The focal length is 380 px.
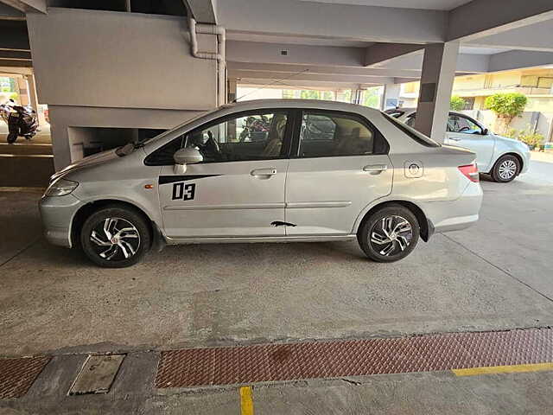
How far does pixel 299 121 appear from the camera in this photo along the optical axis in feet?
12.7

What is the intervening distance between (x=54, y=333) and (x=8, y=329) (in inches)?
13.9

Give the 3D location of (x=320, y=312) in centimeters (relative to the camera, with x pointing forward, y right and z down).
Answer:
(321, 37, 88)

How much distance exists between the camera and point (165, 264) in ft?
13.2

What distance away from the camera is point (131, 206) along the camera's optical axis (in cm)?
377

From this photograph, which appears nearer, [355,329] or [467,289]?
[355,329]

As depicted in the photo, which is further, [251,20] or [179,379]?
[251,20]

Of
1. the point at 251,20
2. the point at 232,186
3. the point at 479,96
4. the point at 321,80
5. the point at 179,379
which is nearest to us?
the point at 179,379

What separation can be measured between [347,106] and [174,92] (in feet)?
11.9

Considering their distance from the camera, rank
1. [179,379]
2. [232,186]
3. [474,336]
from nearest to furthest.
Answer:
1. [179,379]
2. [474,336]
3. [232,186]

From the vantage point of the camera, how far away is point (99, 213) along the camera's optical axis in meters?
3.72

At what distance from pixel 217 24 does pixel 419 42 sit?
4.09 metres

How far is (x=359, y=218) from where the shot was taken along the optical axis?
3.98m

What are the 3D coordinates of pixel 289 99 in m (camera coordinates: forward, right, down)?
(4.02, 0.13, -1.13)

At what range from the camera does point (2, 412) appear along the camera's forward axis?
2127 mm

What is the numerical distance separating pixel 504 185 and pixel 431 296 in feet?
22.2

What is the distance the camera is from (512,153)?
8945mm

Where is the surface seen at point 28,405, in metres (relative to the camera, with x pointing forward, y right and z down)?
(2.18, -1.41, 1.13)

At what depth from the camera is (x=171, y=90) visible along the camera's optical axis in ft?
21.1

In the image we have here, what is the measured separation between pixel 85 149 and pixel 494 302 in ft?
23.2

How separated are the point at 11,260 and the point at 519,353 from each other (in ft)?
15.5

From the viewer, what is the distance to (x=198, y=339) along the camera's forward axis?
2.81 metres

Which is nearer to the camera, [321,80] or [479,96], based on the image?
[321,80]
